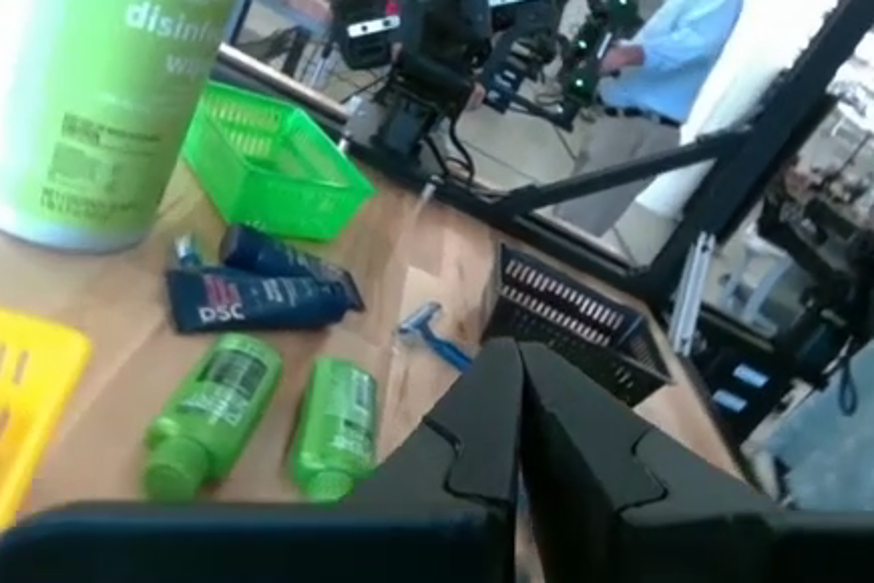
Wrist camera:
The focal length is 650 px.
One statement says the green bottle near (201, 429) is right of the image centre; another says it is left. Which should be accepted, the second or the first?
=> the second
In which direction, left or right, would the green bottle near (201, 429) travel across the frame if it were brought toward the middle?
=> right
